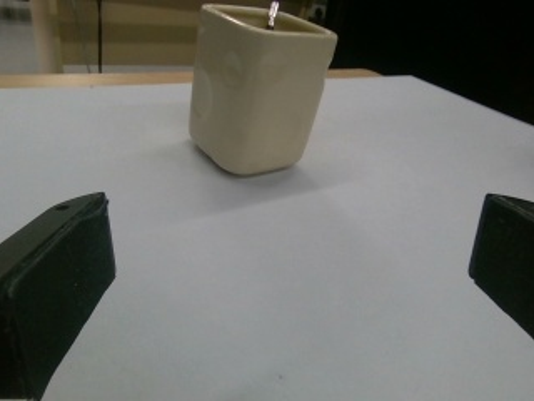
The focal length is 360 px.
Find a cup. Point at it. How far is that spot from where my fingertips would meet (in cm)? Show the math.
Where the fingertips would meet: at (285, 207), depth ≈ 11.2 cm
Cup: at (262, 65), depth ≈ 22.6 cm
Forward = object depth - fingertip depth = 22.6 - 11.2 = 11.4 cm
Right of the fingertips ≈ -0.4 cm
Down from the fingertips ≈ -8.6 cm
Distance = √(forward² + right² + down²) = √(11.4² + (-0.4)² + (-8.6)²) = 14.3 cm
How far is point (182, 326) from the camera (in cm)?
16.9
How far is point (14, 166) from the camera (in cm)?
24.4
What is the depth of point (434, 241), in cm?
26.3
